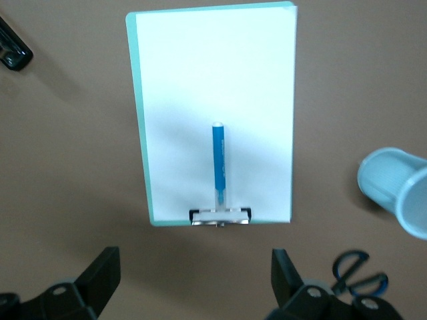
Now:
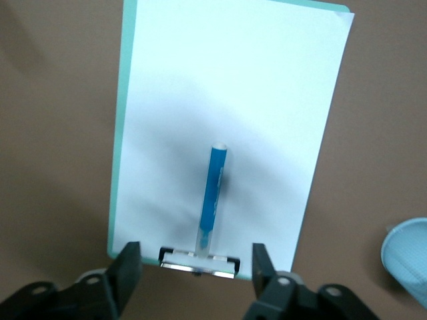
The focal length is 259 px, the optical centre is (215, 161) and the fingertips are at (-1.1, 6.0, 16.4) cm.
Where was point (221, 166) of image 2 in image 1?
[222, 138]
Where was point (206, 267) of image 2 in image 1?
[226, 218]
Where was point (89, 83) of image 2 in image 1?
[113, 98]
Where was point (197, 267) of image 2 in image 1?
[219, 219]
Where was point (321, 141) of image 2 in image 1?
[293, 105]
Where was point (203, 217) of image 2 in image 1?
[216, 180]
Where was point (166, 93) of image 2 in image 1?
[171, 94]
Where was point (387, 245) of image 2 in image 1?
[361, 176]
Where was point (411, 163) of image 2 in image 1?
[365, 109]
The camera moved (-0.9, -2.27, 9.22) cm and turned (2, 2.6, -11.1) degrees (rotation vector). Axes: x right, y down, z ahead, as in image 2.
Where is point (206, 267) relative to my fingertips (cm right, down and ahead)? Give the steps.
Match in image 1: (226, 218)
Lens distortion: small
Corrected for the turn = (226, 218) rotated by (-2, -2.6, 11.1) degrees = (202, 227)
Parallax in y = 227 - 267 = -40 px
Pixels from centre = 227 - 161 = 66 px
Depth = (focal length * move down - pixels from centre * move ahead) / parallax = (259 * (-2.27) - 66 * 9.22) / (-40) = (-587.93 - 608.52) / (-40) = -1196.45 / (-40) = 29.9 cm
Right of the camera = (x - centre x) * depth / focal length = (206 - 215) * 29.9 / 259 = -1.0 cm
Down from the camera = (y - centre y) * depth / focal length = (267 - 161) * 29.9 / 259 = 12.2 cm
From the fingertips = (right, down, depth) - fingertips = (-1.0, 12.2, 29.9) - (-1.1, 6.0, 16.4) = (0.1, 6.2, 13.5) cm
Would the fingertips close on that exact spot? no
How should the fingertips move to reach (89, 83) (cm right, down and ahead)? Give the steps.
Match in image 1: (113, 98)
Lens distortion: small
Corrected for the turn = (113, 98) rotated by (-2, -2.6, 11.1) degrees = (114, 87)
Parallax in x = 114 - 89 = 25 px
Pixels from centre = 114 - 215 = -101 px
Depth = (focal length * move right - pixels from centre * move ahead) / parallax = (259 * (-0.9) - (-101) * 9.22) / 25 = (-233.1 - (-931.22)) / 25 = 698.12 / 25 = 27.9 cm
Right of the camera = (x - centre x) * depth / focal length = (89 - 215) * 27.9 / 259 = -13.6 cm
Down from the camera = (y - centre y) * depth / focal length = (83 - 161) * 27.9 / 259 = -8.4 cm
From the fingertips = (right, down, depth) - fingertips = (-13.6, -8.4, 27.9) - (-1.1, 6.0, 16.4) = (-12.5, -14.4, 11.5) cm
Would the fingertips close on that exact spot? no
